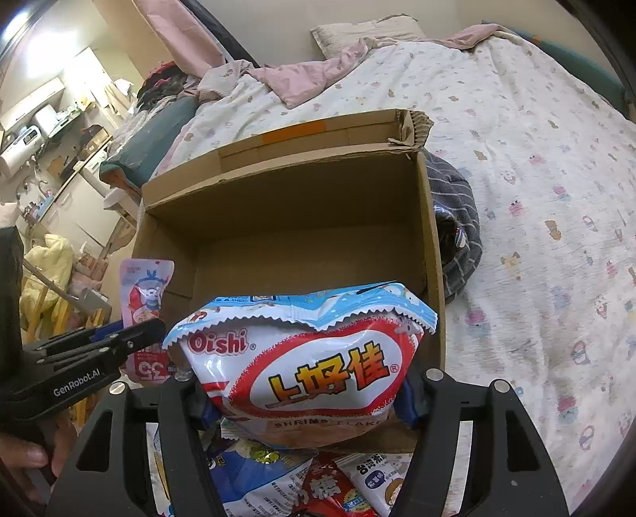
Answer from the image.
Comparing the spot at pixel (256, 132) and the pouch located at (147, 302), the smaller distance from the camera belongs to the pouch located at (147, 302).
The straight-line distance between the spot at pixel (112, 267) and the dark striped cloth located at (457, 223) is 231 cm.
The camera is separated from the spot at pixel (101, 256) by 177 cm.
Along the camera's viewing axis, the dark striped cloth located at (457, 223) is 18 cm out.
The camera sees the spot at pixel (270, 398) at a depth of 7 cm.
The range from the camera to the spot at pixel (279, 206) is 22 cm.
